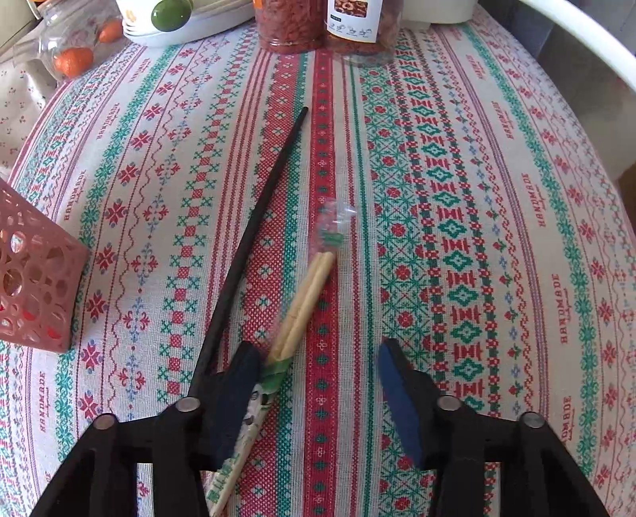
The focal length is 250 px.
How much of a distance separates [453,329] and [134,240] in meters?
0.171

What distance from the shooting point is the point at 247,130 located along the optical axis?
162 mm

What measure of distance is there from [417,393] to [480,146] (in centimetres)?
16.1

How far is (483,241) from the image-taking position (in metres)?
0.138

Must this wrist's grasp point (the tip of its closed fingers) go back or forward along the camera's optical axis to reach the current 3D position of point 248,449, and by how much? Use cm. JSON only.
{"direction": "back", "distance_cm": 2.4}

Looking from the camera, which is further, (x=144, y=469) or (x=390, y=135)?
(x=390, y=135)

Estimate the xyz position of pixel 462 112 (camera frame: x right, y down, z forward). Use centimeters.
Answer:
(10.2, -11.1, 17.0)

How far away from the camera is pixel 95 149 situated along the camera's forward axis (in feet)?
0.529

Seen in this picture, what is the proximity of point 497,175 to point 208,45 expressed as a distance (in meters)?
0.266

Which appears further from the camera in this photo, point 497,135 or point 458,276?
point 497,135

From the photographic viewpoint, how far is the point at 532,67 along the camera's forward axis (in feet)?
0.669

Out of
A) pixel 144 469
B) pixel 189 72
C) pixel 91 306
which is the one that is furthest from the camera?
pixel 189 72

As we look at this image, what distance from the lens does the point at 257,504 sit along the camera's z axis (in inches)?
3.84

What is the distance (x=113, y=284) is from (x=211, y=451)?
0.115m

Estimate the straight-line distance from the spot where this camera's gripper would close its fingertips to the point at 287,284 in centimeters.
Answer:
3.3

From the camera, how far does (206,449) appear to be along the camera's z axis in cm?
6.2

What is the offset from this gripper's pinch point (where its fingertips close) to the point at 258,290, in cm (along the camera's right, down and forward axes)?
(-2.9, -2.6, 0.2)

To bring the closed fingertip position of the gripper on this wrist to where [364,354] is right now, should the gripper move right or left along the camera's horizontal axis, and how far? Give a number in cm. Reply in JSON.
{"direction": "right", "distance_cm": 1.8}

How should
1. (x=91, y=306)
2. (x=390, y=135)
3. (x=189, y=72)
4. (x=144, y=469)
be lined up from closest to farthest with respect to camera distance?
1. (x=144, y=469)
2. (x=91, y=306)
3. (x=390, y=135)
4. (x=189, y=72)

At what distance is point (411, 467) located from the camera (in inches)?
4.06

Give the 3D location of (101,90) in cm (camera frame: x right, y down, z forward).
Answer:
(-21.6, -17.5, 18.7)

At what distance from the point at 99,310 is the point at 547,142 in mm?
331

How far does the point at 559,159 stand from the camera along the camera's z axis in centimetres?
16.0

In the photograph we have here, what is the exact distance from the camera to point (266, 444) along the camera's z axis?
108mm

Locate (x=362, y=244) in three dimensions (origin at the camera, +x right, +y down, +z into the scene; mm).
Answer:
(21, -11, 138)

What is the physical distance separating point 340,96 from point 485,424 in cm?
19.5
